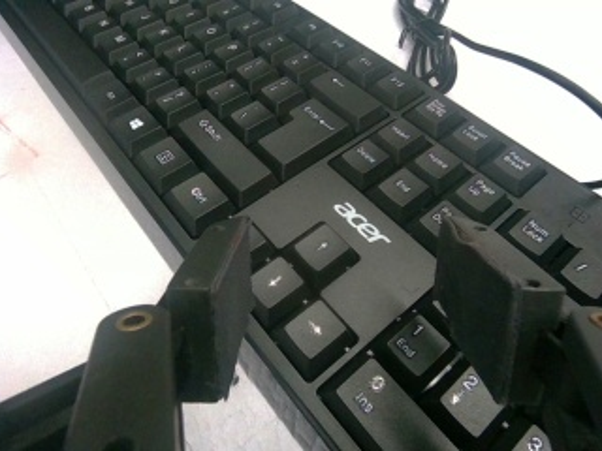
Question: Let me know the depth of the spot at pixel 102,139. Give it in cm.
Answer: 16.7 cm.

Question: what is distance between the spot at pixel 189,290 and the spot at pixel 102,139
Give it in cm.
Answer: 12.4 cm.

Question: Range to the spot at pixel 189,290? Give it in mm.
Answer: 71 mm.

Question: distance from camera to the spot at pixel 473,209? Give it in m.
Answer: 0.138 m.

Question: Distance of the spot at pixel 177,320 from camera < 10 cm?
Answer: Yes.

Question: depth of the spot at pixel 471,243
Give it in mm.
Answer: 81 mm.

